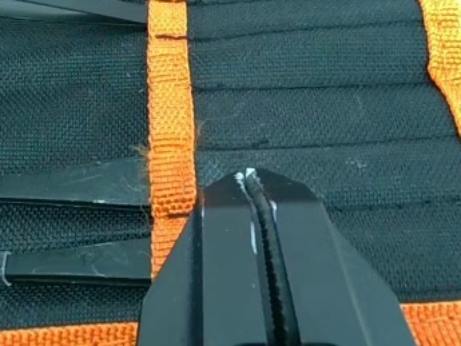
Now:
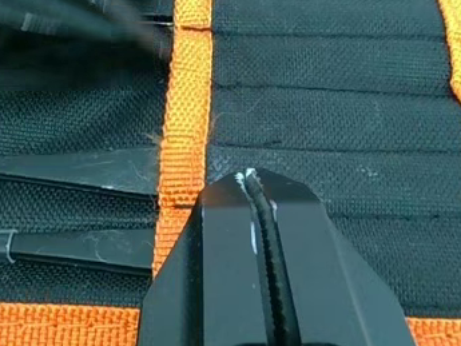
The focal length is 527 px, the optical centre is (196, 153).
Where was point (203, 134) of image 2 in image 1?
[190, 141]
